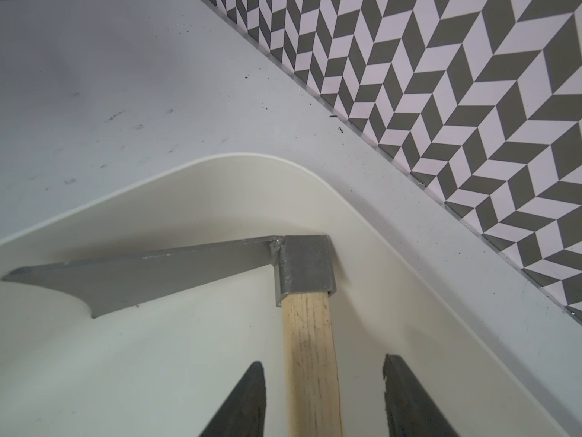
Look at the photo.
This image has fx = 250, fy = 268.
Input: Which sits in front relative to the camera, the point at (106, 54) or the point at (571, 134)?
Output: Closer: the point at (571, 134)
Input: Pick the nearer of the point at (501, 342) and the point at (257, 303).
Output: The point at (257, 303), I think.
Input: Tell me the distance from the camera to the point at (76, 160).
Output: The point at (76, 160) sits about 20.8 cm away.
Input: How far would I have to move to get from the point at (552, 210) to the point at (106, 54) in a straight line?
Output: Around 46.2 cm.
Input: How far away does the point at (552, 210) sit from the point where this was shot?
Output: 21.2 cm from the camera.
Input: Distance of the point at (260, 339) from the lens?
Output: The depth is 16.6 cm.
